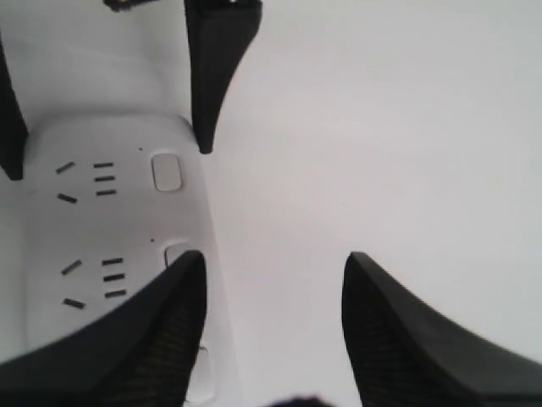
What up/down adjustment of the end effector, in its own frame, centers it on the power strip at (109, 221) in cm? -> Up: 0.3 cm
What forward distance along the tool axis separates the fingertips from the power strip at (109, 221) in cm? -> Roughly 4.9 cm
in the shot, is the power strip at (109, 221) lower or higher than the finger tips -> Higher
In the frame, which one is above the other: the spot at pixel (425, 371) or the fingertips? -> The fingertips
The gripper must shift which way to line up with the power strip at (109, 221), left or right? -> Left
